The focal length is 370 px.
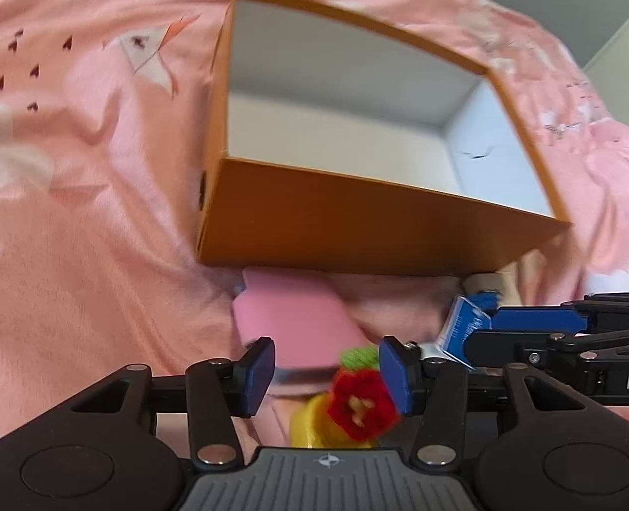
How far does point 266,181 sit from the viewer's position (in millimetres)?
188

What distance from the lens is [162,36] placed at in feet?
1.05

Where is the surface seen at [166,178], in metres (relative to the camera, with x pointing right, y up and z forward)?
(-0.115, 0.060, 0.271)

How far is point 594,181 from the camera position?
1.200 feet

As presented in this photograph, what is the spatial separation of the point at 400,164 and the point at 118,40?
329 millimetres

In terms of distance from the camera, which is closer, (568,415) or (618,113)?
(568,415)

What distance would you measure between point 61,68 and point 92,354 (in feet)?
0.93

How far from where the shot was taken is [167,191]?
0.27 m

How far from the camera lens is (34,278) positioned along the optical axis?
14.1 cm

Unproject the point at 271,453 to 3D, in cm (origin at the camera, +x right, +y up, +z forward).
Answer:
(-0.8, -3.6, 6.2)

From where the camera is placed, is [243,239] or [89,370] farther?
[243,239]

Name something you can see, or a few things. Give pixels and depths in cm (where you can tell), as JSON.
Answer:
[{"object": "bed", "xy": [76, 222], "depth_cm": 21.3}, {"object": "open orange box", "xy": [367, 227], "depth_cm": 24.1}, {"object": "flat pink case", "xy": [291, 317], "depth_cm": 24.9}, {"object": "crocheted toy", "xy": [361, 402], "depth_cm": 16.4}, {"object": "blue card", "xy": [461, 330]}]

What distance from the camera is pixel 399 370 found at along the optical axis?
110 mm

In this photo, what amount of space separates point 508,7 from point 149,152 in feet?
7.78

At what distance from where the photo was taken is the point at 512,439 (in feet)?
0.19

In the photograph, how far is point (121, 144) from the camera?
264 millimetres

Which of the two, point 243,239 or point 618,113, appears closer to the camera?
point 243,239

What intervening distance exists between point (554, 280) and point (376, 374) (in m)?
0.29
